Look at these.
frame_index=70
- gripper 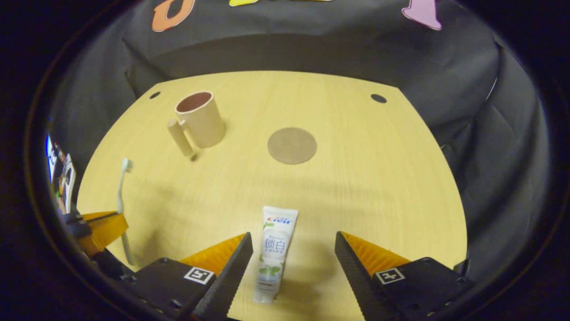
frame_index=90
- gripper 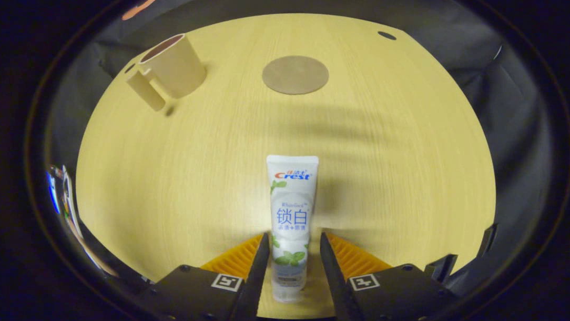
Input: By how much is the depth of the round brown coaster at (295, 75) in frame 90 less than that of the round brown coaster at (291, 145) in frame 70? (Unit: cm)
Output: 11.0 cm
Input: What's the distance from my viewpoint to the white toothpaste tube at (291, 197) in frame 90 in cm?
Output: ~13.0 cm
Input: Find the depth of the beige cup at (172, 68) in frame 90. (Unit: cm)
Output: ~15.2 cm
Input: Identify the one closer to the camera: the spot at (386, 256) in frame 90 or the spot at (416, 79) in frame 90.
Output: the spot at (386, 256) in frame 90
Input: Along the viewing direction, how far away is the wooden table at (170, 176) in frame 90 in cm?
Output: ~17.2 cm
